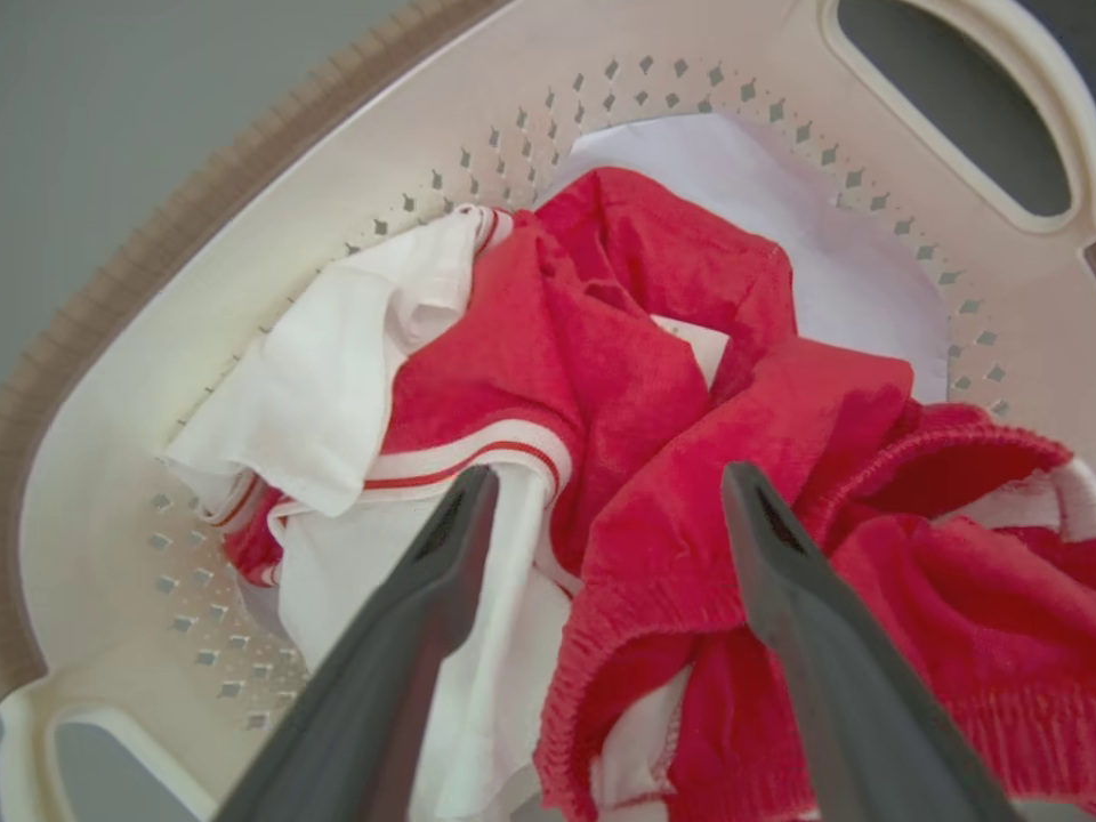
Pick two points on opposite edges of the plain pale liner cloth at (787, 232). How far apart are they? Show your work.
Physical size: about 15.9 cm
Edge pixels: (610, 129), (947, 326)
Apparent size = sqrt((947 - 610)^2 + (326 - 129)^2) = 390 px
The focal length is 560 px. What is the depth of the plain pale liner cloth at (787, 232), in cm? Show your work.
Distance = focal length * physical size / apparent size = 560 * 15.9 / 390 = 22.8 cm
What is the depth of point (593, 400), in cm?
17.7
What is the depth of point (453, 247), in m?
0.202
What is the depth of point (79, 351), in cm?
14.6
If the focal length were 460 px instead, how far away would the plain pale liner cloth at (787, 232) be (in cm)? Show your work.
Distance = focal length * physical size / apparent size = 460 * 15.9 / 390 = 18.8 cm
